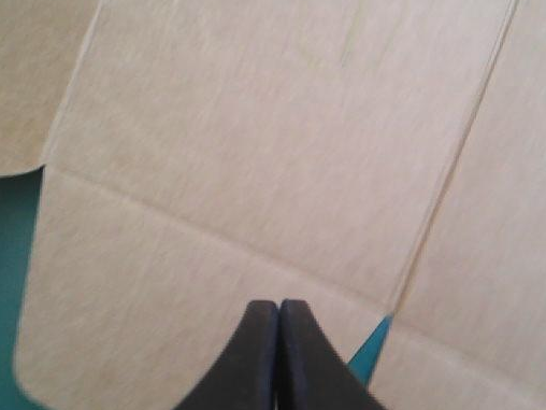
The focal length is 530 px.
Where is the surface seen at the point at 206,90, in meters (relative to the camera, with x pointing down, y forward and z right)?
(-0.055, 0.257, -0.032)

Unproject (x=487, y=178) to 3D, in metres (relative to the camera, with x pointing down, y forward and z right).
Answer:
(-0.011, 0.223, 0.089)

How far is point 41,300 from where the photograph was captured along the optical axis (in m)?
0.258

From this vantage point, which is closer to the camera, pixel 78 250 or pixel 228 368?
pixel 228 368

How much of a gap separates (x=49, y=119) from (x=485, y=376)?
23.3 centimetres

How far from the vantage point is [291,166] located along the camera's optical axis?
0.241 metres

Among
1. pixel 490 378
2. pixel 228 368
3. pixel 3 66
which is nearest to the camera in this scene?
pixel 228 368

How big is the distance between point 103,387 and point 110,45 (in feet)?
0.548

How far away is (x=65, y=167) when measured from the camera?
265 millimetres

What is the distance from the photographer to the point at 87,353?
248 mm

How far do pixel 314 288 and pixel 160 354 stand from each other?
76 mm

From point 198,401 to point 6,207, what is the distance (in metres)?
0.231

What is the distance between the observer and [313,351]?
95 millimetres

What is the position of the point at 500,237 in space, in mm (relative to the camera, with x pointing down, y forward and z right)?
(13, 218, 92)

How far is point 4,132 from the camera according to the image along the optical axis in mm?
274

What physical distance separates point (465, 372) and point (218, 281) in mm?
109

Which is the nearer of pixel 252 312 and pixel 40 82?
pixel 252 312

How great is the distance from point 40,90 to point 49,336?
0.404 feet

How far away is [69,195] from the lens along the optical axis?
0.263m

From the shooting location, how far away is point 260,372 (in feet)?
0.286

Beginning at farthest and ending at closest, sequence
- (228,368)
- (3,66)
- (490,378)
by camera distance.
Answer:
1. (3,66)
2. (490,378)
3. (228,368)

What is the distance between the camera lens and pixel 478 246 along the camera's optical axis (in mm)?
219

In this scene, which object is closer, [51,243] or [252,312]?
[252,312]
